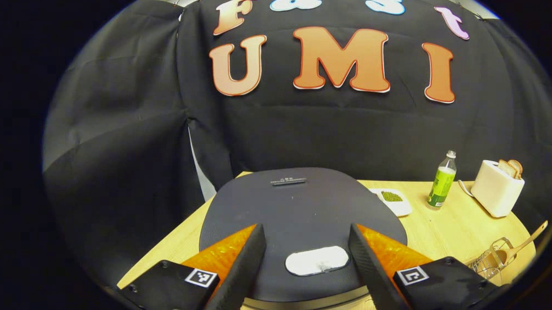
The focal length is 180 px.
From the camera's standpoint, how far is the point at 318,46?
0.54 meters

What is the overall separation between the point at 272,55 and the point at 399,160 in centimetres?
72.8

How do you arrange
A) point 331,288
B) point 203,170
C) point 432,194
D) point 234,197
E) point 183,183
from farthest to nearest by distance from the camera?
point 203,170 → point 183,183 → point 432,194 → point 234,197 → point 331,288

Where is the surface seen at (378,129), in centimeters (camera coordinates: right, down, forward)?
(39.0, -11.4, 58.8)

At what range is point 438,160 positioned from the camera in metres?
0.52

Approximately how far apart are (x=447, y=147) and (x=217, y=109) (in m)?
1.15

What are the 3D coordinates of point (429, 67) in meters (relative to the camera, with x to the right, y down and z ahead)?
(0.577, -0.411, 0.403)

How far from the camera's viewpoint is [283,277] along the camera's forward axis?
105mm

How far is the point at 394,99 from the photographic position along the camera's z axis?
52.1 cm

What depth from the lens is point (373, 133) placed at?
0.60 metres

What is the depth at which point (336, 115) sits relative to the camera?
24.78 inches

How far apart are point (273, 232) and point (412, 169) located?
0.72 metres

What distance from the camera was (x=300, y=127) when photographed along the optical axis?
27.78 inches

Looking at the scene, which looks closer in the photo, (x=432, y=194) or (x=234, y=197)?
(x=234, y=197)

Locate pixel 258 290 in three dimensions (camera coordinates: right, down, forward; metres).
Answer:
(-0.019, 0.115, 0.094)

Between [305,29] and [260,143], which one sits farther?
[260,143]

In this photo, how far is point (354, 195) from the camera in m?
0.20

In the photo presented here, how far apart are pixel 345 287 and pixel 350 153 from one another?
2.110 ft

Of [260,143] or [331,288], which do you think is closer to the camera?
[331,288]

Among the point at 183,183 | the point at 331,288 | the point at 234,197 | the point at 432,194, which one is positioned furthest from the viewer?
the point at 183,183

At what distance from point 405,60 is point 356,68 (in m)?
0.22

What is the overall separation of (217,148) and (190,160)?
18.8 centimetres

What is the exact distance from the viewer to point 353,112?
23.63 inches
